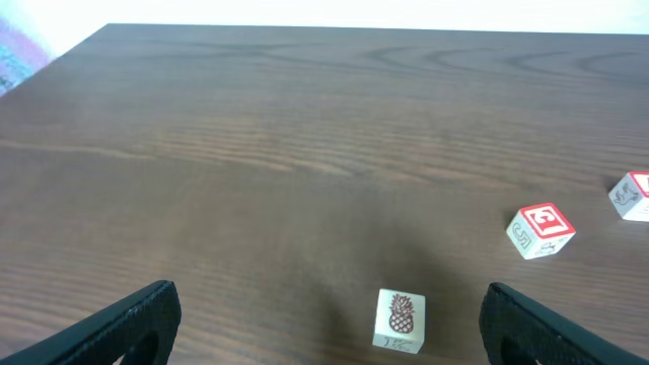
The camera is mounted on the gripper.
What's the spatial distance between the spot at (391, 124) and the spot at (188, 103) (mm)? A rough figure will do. About 266 mm, straight-line.
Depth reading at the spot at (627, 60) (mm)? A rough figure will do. 456 mm from the camera.
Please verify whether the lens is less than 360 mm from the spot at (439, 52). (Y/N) N
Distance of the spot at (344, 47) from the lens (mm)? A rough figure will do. The depth is 519 mm.
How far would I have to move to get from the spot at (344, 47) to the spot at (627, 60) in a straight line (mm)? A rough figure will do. Straight line: 400 mm.
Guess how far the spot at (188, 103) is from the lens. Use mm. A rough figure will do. Estimated at 433 mm.
